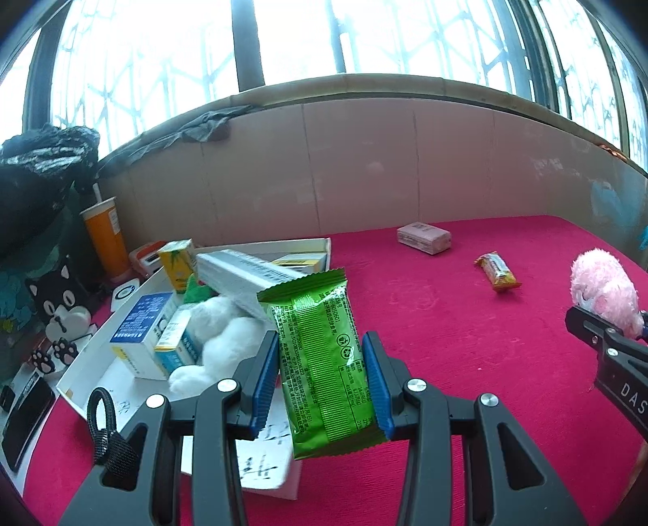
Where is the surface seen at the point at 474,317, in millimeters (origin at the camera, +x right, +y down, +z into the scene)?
(153, 45, 211)

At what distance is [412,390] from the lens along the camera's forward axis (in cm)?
7.2

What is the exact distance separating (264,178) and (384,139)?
8.66 inches

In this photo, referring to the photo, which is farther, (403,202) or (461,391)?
(403,202)

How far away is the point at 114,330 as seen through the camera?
212 millimetres

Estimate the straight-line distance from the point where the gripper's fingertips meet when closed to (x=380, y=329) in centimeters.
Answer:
10.9

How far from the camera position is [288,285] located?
126 mm

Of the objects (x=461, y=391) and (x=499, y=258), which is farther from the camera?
(x=499, y=258)

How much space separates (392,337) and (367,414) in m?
0.131

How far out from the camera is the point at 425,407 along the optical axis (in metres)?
0.064

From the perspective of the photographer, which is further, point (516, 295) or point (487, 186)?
point (487, 186)

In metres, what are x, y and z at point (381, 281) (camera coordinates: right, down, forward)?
(0.073, 0.011, 0.293)

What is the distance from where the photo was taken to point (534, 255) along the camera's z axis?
0.283m

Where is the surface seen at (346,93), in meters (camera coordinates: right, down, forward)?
(0.048, -0.325, 0.365)

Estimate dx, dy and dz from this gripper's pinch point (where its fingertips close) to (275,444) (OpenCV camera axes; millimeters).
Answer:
(-30, 79, 4)

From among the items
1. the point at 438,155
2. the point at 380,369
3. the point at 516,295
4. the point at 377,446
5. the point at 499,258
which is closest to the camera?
the point at 380,369

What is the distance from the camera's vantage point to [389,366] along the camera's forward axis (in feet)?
0.287

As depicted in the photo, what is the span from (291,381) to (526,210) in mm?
622

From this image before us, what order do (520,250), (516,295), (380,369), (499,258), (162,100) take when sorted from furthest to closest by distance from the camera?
(162,100)
(520,250)
(499,258)
(516,295)
(380,369)

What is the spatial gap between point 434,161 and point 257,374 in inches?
17.92

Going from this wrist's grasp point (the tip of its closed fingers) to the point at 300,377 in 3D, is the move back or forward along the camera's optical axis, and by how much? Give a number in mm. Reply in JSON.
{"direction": "back", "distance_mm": 30}

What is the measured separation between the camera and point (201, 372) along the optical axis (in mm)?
156

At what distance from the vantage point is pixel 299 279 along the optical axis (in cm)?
12.8

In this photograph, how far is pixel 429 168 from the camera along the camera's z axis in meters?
0.398

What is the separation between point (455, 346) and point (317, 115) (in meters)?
0.390

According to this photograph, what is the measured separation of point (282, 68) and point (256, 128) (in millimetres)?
289

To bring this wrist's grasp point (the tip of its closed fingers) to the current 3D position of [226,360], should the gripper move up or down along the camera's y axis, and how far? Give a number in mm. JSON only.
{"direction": "down", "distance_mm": 26}
